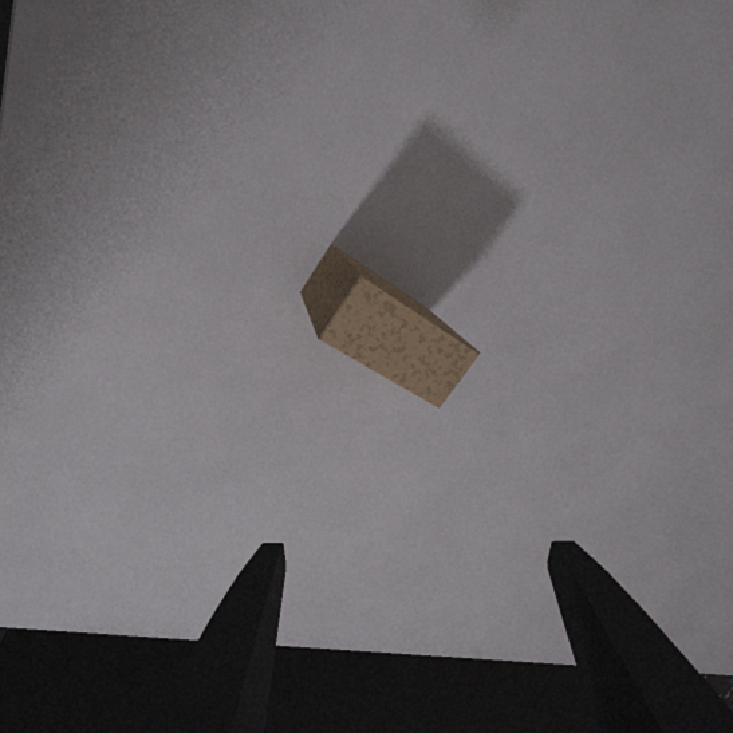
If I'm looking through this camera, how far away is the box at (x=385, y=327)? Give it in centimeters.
around 21.3 cm
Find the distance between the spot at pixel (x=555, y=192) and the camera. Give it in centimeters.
around 29.2 cm
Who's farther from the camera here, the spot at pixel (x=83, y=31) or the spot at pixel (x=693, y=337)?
the spot at pixel (x=693, y=337)
